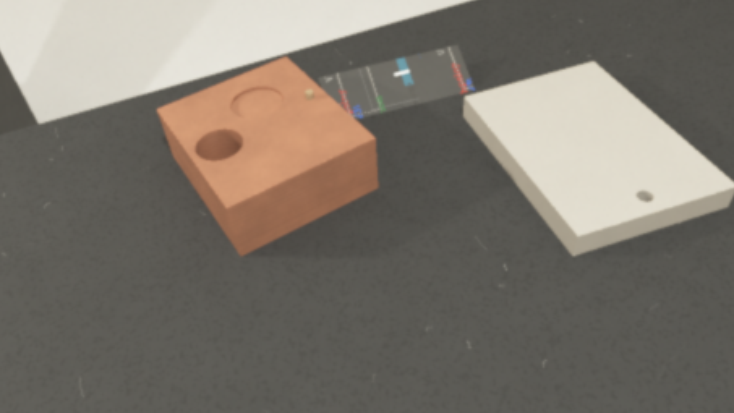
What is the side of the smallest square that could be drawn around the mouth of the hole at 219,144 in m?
0.043
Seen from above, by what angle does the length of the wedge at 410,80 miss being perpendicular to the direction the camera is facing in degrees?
17
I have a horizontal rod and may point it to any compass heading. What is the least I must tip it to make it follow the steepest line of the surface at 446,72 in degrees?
28
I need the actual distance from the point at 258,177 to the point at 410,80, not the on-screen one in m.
0.240
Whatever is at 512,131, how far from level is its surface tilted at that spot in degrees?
0
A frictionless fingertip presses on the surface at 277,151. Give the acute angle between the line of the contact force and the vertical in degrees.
0
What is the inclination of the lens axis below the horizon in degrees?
46
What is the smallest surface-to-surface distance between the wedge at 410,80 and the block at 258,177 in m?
0.015
